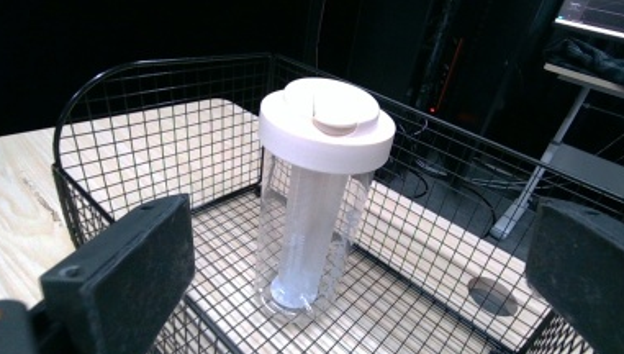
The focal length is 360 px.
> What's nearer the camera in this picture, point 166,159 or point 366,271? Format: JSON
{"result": "point 366,271"}
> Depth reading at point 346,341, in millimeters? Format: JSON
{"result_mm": 281}
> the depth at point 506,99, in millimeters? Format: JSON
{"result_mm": 1445}
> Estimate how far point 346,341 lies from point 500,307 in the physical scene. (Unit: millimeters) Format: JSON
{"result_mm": 166}
